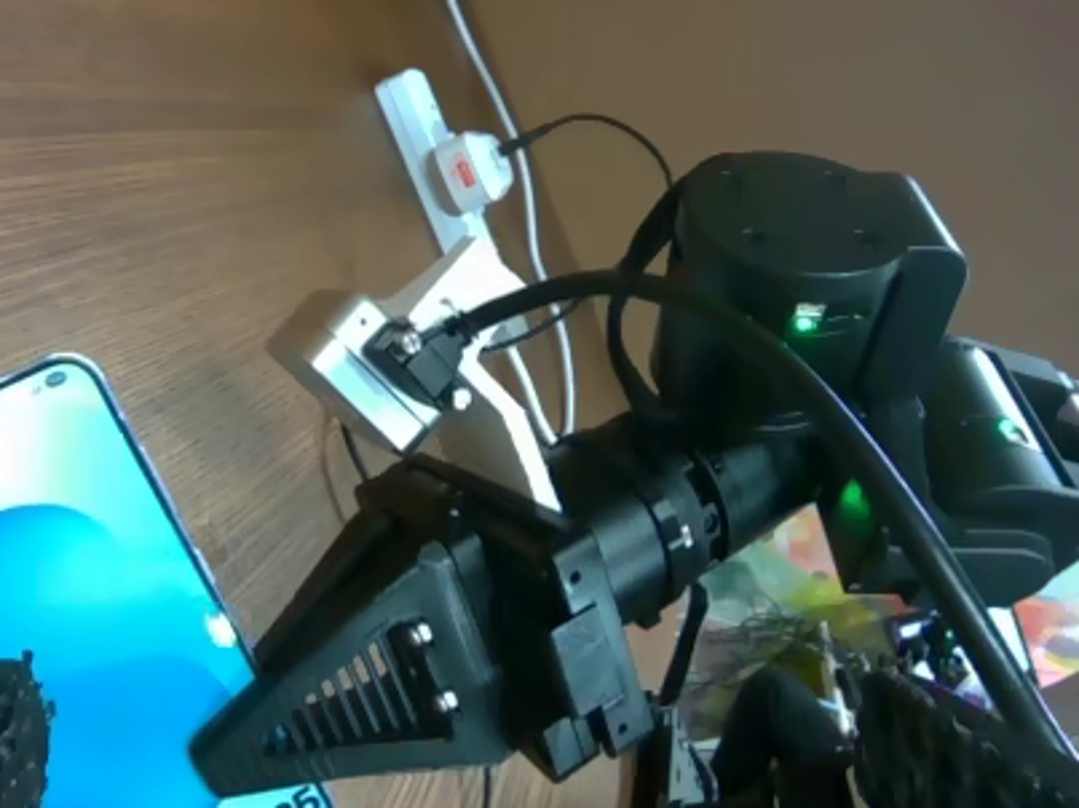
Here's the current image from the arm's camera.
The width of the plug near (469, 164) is 4.6 centimeters.
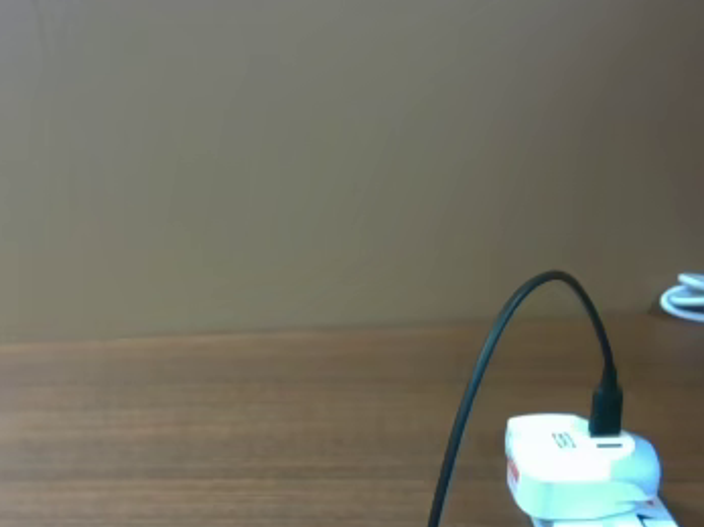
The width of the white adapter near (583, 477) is 7.2 centimeters.
